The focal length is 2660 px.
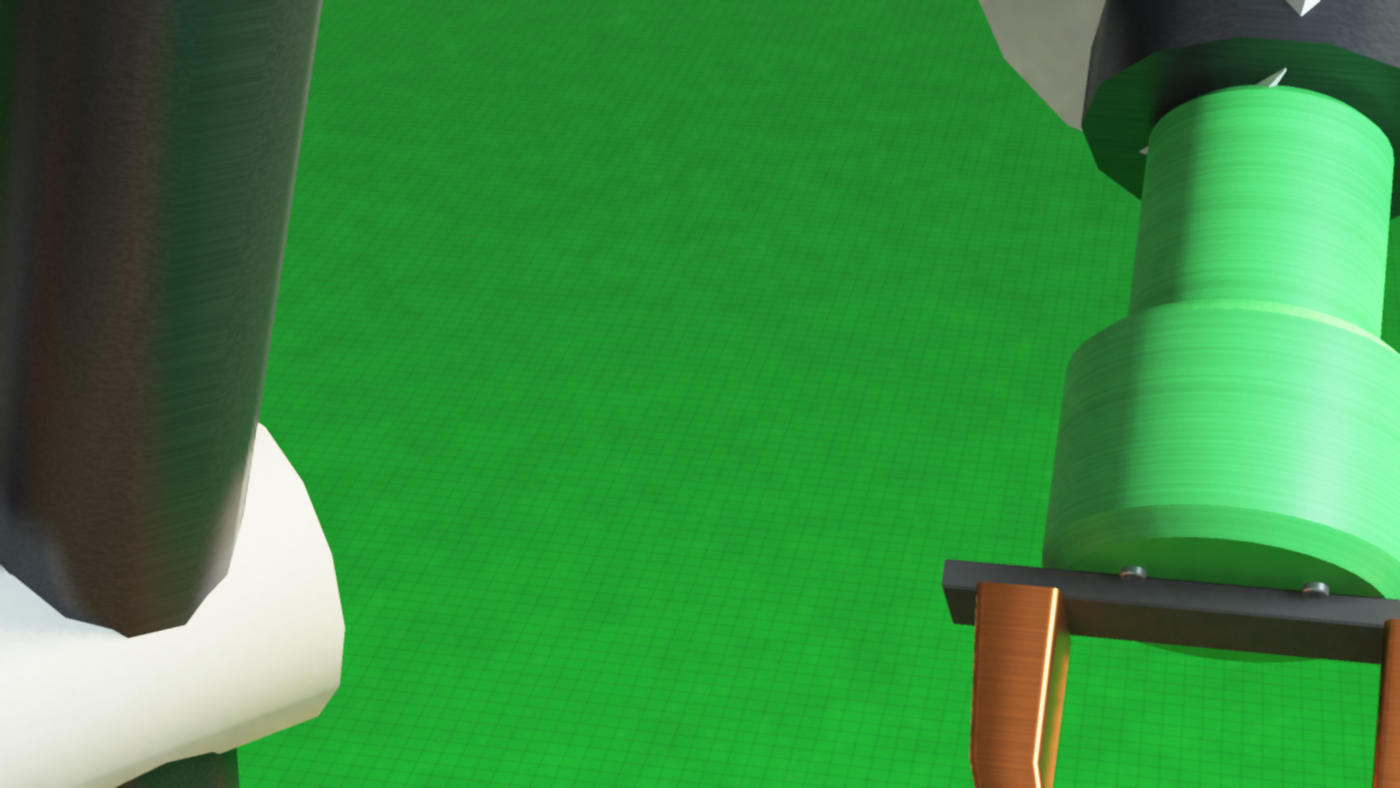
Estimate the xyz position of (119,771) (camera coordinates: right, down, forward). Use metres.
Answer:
(-0.166, 0.108, 0.761)

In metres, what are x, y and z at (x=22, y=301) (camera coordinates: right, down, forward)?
(-0.170, -0.023, 0.670)

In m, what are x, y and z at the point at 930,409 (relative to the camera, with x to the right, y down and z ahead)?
(0.237, 0.016, 2.744)

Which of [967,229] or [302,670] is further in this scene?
[967,229]

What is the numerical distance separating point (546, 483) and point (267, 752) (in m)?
0.51

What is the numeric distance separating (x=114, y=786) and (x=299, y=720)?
0.06m

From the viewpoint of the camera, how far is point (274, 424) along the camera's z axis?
8.850 ft

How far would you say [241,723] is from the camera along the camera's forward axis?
2.565ft

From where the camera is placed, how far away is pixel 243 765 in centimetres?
214.6

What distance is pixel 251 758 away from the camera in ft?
7.07

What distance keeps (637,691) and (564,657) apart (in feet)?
0.27

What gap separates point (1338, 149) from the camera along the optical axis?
0.53 metres

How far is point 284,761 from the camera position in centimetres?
215.1

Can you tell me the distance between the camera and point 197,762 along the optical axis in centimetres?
78.8

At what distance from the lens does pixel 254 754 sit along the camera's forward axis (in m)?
2.16

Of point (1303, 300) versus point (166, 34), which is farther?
point (166, 34)

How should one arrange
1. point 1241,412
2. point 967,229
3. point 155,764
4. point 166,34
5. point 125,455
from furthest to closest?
point 967,229
point 155,764
point 125,455
point 166,34
point 1241,412

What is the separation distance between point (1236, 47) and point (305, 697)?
1.249 feet

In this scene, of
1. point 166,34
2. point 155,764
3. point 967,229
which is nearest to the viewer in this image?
point 166,34

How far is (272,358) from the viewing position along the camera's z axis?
9.313ft

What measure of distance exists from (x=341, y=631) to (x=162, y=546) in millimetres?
79

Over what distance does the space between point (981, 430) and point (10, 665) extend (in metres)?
2.03
